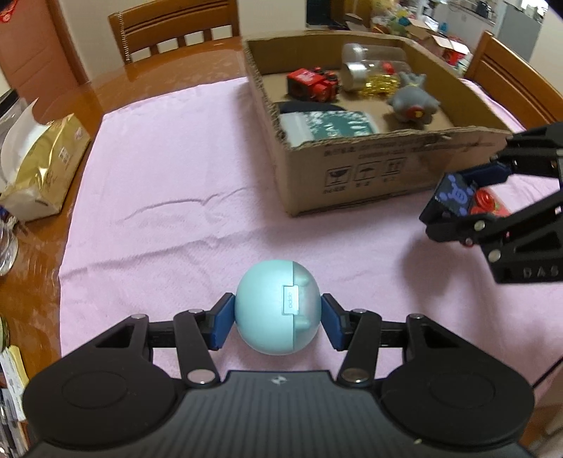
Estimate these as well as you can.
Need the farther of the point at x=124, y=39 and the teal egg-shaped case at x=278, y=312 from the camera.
The point at x=124, y=39.

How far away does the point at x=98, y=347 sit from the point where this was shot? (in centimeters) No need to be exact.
6 centimeters.

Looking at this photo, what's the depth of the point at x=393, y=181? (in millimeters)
203 millimeters.

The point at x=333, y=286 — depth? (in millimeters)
187 millimeters.

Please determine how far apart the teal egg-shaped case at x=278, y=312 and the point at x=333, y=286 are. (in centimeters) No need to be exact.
7 centimeters.

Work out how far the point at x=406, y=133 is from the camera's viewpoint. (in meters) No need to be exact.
0.16 meters.

